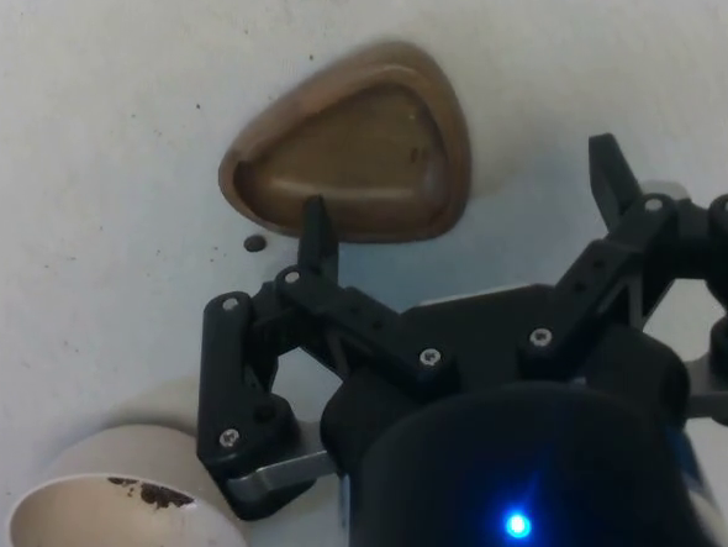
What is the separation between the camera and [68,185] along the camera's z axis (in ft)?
1.020

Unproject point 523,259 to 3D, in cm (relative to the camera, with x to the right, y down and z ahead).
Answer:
(6.8, -0.6, 32.2)

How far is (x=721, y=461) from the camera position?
387 millimetres

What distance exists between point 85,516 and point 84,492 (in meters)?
0.015

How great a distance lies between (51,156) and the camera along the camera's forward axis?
0.996 ft

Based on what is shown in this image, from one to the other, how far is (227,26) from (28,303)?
6.55 inches

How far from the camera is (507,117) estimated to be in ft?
0.935

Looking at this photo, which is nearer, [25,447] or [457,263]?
[457,263]

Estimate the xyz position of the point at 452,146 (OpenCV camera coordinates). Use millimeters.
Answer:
(32, -47, 278)

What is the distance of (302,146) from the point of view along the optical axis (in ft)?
0.951

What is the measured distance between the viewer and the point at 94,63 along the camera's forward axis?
0.919 ft

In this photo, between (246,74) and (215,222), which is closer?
(246,74)

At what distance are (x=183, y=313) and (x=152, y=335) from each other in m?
0.022

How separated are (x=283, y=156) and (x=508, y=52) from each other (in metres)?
0.092

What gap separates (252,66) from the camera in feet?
0.911

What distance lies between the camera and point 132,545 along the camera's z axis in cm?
41.8

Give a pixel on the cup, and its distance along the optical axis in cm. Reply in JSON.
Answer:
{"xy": [128, 526], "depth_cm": 41.9}

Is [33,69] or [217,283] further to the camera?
[217,283]
